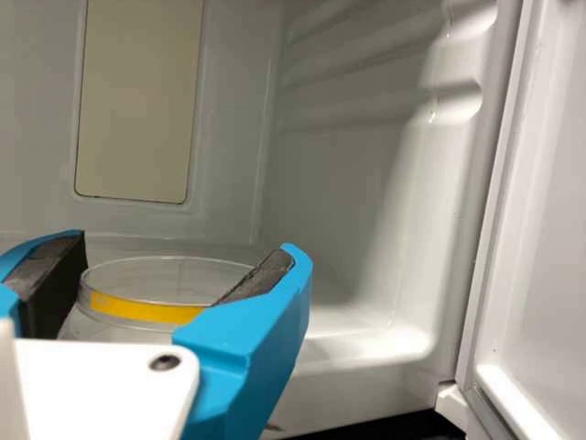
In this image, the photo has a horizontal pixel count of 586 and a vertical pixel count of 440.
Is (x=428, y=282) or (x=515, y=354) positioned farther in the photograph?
(x=428, y=282)

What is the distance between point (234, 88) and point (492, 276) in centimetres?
31.4

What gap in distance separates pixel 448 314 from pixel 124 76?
0.333m

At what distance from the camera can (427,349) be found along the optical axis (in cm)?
21.9

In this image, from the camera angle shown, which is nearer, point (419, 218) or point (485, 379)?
point (485, 379)

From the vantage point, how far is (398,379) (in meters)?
0.211

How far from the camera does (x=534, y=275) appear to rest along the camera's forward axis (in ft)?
0.536

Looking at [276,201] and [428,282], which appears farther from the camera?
[276,201]

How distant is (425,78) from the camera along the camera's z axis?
24.0 centimetres

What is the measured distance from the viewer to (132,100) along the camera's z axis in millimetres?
380

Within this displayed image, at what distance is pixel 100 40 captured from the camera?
1.189 ft

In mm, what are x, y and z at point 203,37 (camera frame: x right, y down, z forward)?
(-84, -172, 394)

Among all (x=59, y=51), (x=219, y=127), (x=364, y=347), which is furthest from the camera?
(x=219, y=127)

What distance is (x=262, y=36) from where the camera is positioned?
1.364 ft

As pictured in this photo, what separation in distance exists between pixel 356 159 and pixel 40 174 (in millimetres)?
274

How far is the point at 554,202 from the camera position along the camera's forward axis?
156 mm

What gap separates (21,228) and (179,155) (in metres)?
0.151

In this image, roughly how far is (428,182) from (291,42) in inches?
9.59

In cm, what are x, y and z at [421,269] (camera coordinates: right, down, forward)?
(7.2, 2.9, 23.1)

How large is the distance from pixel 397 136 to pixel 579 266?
141 millimetres

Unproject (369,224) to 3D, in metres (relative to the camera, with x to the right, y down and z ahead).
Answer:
(0.052, 0.004, 0.277)

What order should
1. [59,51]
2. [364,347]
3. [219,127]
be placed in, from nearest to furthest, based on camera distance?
[364,347], [59,51], [219,127]

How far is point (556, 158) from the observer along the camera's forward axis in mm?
158
